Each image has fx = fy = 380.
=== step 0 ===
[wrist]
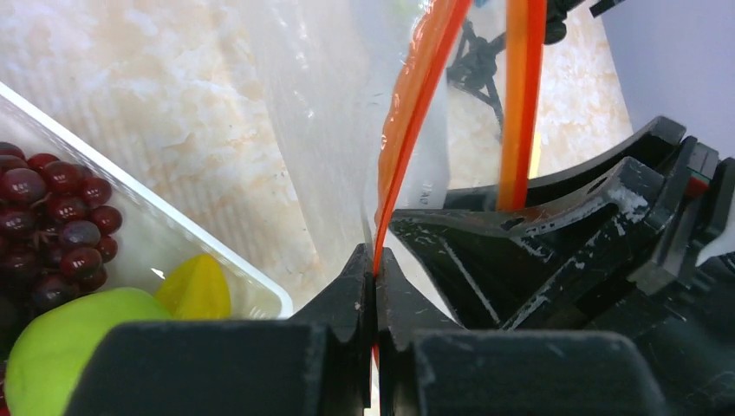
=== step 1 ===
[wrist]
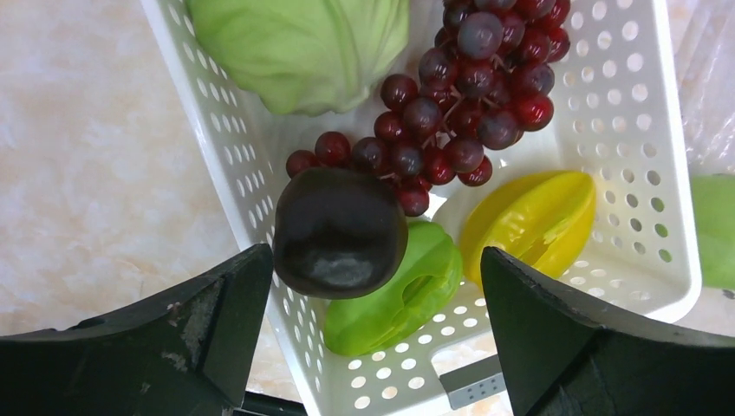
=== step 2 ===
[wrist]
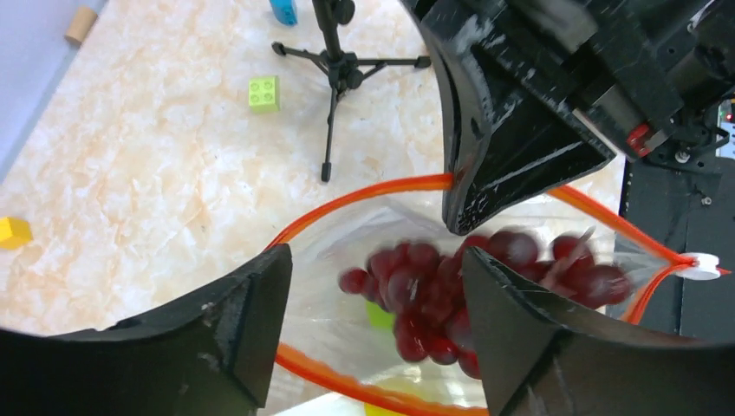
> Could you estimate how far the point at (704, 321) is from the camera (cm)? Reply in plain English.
The point at (704, 321) sits 36.3 centimetres from the camera.
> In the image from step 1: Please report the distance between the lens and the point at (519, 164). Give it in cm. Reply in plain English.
The point at (519, 164) sits 25.2 centimetres from the camera.
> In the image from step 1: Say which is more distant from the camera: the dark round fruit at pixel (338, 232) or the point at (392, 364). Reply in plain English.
As for the dark round fruit at pixel (338, 232) and the point at (392, 364), the farther away is the point at (392, 364).
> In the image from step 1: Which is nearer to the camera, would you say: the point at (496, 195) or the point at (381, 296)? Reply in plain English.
The point at (496, 195) and the point at (381, 296) differ in depth, and the closer of them is the point at (381, 296).
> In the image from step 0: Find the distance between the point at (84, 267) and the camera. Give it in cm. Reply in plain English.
The point at (84, 267) lies at roughly 22.2 centimetres from the camera.
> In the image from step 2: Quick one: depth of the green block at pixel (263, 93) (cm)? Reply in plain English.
In camera coordinates, the green block at pixel (263, 93) has a depth of 44.4 centimetres.
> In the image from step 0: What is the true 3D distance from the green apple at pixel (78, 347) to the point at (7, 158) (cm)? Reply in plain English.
distance from the green apple at pixel (78, 347) to the point at (7, 158) is roughly 13.5 centimetres
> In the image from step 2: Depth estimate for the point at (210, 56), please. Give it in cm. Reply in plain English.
In camera coordinates, the point at (210, 56) has a depth of 48.5 centimetres.
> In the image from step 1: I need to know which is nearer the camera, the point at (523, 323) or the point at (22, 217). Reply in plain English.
Of the point at (22, 217) and the point at (523, 323), the one nearer the lens is the point at (523, 323).
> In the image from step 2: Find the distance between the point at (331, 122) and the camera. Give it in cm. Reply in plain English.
The point at (331, 122) is at a depth of 41.4 centimetres.
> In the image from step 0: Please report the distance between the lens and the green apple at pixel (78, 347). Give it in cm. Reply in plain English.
Relative to the camera, the green apple at pixel (78, 347) sits at a depth of 17.8 centimetres.
